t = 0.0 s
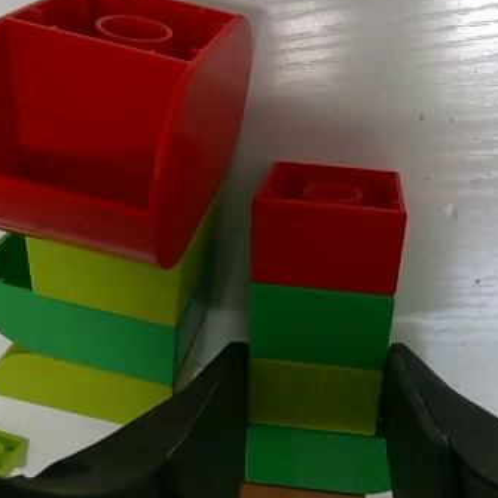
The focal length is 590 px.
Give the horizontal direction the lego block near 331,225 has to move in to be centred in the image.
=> left
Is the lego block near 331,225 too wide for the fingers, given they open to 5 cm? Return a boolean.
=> false
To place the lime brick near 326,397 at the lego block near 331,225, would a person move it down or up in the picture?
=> up
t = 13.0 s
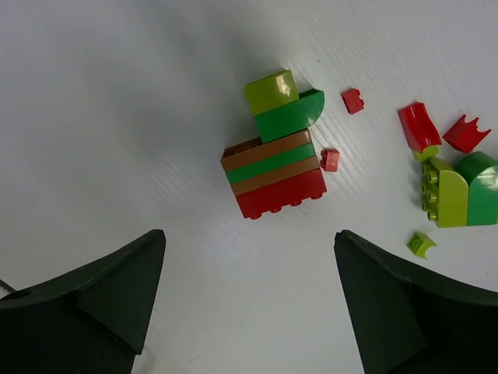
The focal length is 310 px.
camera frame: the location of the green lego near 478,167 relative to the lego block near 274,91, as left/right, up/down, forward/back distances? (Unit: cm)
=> right 14.8 cm, down 4.6 cm, forward 2.4 cm
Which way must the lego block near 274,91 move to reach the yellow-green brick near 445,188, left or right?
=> right
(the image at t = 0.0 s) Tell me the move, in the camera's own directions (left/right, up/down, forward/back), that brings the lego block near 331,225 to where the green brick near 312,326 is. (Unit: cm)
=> left 0.4 cm, down 2.2 cm, forward 1.0 cm
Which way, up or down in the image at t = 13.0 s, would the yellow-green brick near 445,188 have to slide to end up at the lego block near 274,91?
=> up
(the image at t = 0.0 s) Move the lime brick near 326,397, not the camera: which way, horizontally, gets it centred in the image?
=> left
